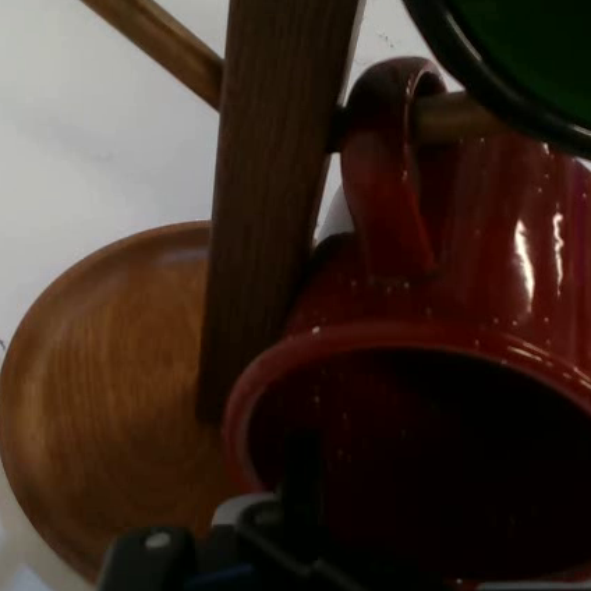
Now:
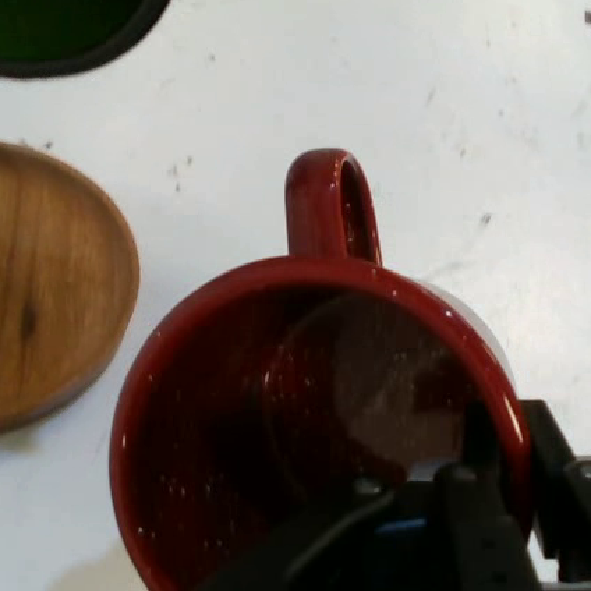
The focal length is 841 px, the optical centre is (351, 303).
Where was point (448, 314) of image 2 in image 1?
moved
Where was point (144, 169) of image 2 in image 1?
hidden
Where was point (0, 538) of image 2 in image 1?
out of view
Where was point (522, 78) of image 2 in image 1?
out of view
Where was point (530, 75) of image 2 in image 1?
out of view
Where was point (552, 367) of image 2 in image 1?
out of view
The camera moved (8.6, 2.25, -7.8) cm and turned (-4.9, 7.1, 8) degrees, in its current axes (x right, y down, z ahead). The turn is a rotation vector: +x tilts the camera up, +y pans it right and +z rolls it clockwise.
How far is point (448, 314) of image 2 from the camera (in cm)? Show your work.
Match in image 1: it moved, so can't triangulate
Depth ≈ 16.1 cm
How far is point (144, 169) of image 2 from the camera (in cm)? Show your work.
Match in image 1: hidden, so can't triangulate
Depth ≈ 42.5 cm
